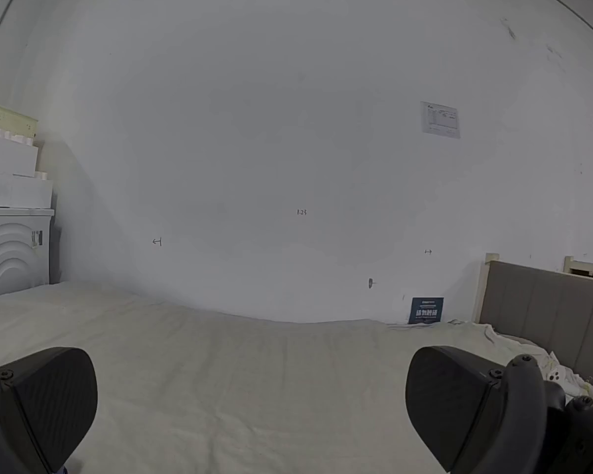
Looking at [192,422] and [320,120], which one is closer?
[192,422]

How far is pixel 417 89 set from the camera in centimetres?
118.8

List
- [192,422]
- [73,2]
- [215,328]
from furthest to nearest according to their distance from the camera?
[73,2] → [215,328] → [192,422]

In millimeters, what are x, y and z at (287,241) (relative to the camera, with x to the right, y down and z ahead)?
(-36, 21, 1197)

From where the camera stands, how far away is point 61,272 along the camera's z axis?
1157 millimetres

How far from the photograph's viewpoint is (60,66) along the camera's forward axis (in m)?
1.07

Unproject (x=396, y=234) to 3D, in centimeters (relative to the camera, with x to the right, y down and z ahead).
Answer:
(45.4, -0.7, 122.2)

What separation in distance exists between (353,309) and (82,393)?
123.7 cm

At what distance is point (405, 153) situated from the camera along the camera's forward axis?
1.20 meters

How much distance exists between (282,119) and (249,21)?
1.927 ft

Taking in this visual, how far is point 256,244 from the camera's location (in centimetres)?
119.0

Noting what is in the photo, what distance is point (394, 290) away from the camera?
1.23m

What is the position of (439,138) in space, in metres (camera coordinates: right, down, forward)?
(0.712, -0.456, 1.208)

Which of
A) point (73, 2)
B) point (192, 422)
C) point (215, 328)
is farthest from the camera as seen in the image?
point (73, 2)

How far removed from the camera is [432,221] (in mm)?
1227

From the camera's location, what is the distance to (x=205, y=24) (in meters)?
1.10

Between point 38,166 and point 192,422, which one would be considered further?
point 38,166

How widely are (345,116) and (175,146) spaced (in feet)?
2.60

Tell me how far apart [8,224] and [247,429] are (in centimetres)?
121.5

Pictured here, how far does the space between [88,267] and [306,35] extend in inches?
64.15

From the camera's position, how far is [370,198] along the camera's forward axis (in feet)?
3.96

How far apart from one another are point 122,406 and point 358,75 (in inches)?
58.41

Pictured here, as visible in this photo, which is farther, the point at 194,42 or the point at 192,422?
the point at 194,42
